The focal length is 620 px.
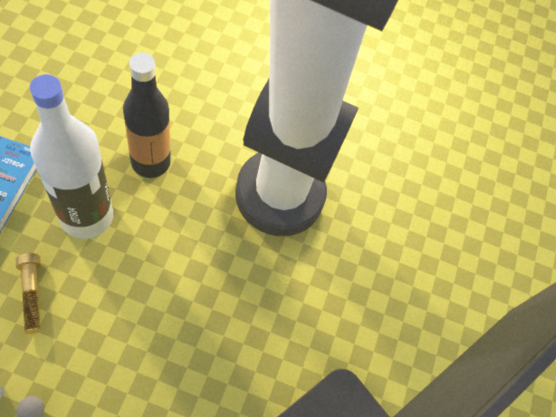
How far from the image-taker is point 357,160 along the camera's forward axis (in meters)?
0.998

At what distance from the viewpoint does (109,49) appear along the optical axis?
1027mm

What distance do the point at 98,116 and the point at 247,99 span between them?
0.238m

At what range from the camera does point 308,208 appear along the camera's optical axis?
909 mm

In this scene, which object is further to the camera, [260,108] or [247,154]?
[247,154]

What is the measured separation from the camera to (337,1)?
37.3 centimetres

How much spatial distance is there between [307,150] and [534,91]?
58.6cm

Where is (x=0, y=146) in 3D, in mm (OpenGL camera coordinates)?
(-401, 90, -902)

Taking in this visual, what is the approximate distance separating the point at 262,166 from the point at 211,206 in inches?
4.87

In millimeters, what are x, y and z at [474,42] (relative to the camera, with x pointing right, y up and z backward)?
(361, 305, -1146)

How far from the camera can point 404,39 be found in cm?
112.5

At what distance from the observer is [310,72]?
519mm

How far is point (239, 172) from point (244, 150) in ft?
0.216

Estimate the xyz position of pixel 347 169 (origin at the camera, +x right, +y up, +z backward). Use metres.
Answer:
(0.110, 0.062, -0.989)

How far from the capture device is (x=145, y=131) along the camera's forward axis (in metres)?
0.822

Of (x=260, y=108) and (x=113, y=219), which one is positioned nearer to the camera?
(x=260, y=108)

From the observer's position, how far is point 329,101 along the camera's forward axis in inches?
23.57

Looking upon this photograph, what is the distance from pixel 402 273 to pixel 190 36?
0.529 m

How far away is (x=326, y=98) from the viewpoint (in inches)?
22.94

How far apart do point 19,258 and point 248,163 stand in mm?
342

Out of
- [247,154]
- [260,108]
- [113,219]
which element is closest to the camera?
[260,108]

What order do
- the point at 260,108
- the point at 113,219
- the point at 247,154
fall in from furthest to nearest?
the point at 247,154
the point at 113,219
the point at 260,108
